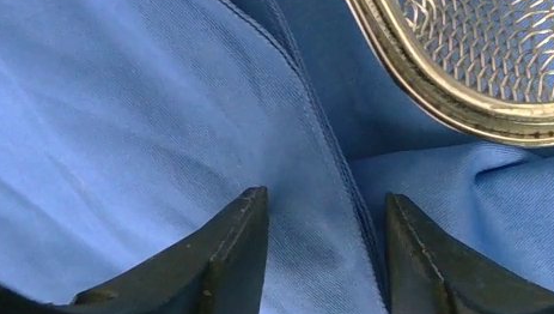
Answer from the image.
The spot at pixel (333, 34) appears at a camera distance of 157 millimetres.
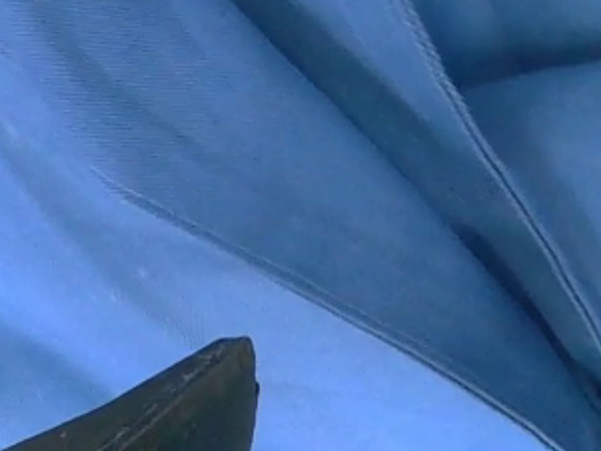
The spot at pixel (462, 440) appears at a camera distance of 212 millimetres.
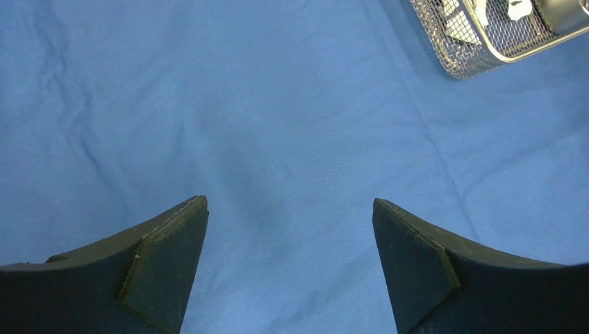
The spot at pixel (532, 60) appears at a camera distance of 380 millimetres.
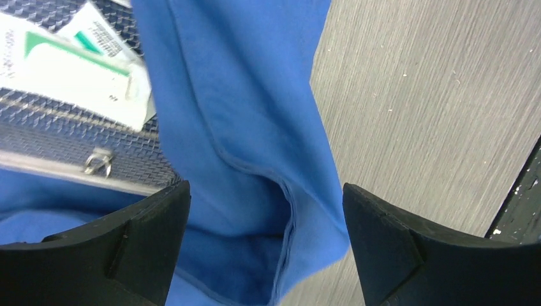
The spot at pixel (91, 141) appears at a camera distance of 254 millimetres.
